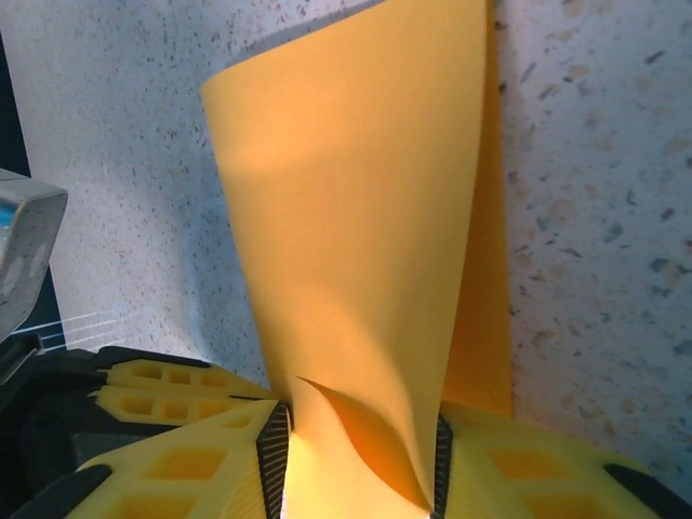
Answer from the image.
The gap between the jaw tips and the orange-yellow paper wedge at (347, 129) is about 3 inches.
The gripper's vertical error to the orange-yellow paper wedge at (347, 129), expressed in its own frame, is 2 inches up.
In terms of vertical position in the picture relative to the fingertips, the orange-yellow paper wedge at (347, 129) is further up.
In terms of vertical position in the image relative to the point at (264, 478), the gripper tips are further up.
